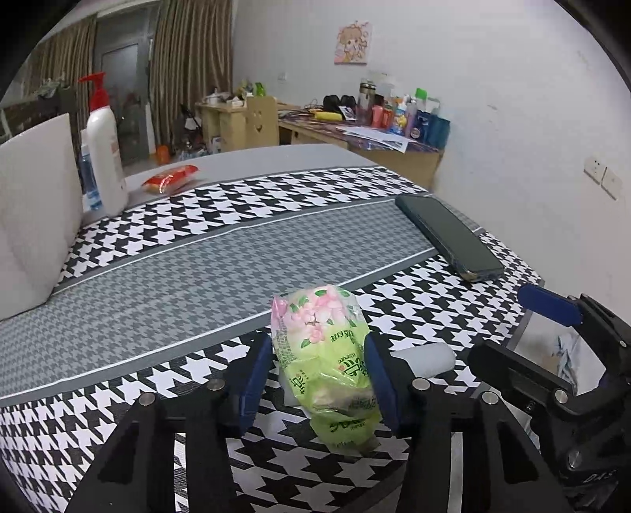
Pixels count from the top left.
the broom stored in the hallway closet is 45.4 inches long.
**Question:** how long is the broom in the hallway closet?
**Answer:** 45.4 inches

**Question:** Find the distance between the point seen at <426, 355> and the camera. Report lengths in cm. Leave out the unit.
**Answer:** 12.7

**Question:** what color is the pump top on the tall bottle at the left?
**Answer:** the pump top is red.

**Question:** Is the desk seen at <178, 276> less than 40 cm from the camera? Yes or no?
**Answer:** yes

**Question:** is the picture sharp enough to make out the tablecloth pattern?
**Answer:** yes, the image is fairly clear and the tablecloth pattern is easy to see.

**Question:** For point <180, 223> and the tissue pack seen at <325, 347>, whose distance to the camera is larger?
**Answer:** point <180, 223>

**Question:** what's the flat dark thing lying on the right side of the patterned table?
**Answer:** it looks like a smartphone lying on the tablecloth.

